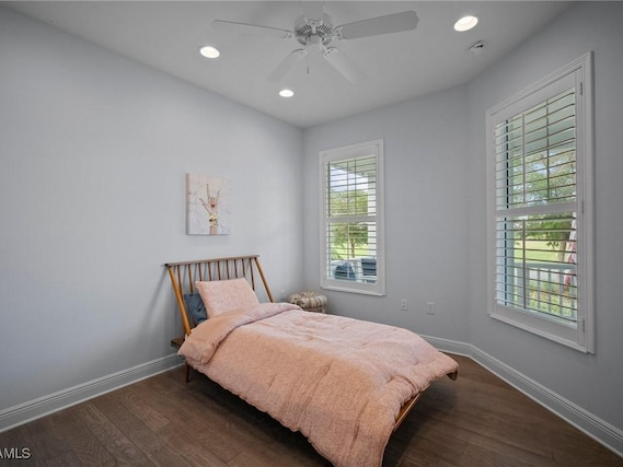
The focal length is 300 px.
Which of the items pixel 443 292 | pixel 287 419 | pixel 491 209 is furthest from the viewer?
pixel 443 292

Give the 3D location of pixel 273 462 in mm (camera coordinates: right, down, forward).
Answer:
(-221, 1307, 1730)

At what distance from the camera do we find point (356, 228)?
13.1 ft

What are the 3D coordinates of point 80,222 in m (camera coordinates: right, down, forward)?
(-1.81, -0.09, 2.34)

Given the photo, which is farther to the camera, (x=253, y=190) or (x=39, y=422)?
(x=253, y=190)

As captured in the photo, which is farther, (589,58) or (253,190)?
(253,190)

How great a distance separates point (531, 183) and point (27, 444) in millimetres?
3924

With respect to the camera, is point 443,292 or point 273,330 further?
point 443,292

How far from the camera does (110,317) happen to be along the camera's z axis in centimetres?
250

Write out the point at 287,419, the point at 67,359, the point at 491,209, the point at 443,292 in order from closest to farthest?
the point at 287,419 < the point at 67,359 < the point at 491,209 < the point at 443,292

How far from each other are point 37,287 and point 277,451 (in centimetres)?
200

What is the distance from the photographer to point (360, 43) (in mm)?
2454

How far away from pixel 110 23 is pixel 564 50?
3.26 m

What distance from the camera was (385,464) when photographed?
1.71m

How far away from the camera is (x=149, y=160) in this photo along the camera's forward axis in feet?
9.11

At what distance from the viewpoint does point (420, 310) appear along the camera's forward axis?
11.5 feet

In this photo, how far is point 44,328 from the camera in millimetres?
2159

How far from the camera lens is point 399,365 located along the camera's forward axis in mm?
1974

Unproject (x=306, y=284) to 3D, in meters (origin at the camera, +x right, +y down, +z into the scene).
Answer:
(-0.08, 0.75, 4.44)

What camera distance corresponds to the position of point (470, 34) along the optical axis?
7.81ft

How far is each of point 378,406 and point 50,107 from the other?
298 cm

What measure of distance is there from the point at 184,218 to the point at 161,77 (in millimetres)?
1360

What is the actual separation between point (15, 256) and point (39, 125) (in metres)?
0.95
